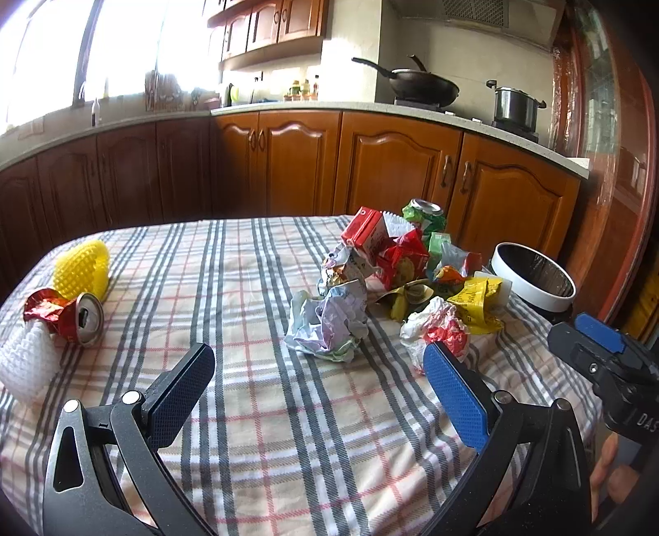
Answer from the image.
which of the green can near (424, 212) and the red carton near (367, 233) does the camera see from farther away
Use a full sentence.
As for the green can near (424, 212) and the red carton near (367, 233), the farther away is the green can.

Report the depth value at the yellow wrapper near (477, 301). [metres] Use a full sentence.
The yellow wrapper near (477, 301) is at a depth of 0.214 m.

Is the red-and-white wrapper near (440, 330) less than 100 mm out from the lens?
No.

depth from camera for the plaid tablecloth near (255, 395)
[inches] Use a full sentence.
The camera is separated from the plaid tablecloth near (255, 395) by 6.7 in.

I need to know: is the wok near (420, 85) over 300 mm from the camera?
Yes.

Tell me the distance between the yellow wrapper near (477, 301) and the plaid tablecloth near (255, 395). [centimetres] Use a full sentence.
As the crow flies, the yellow wrapper near (477, 301) to the plaid tablecloth near (255, 395) is 21.8 cm.

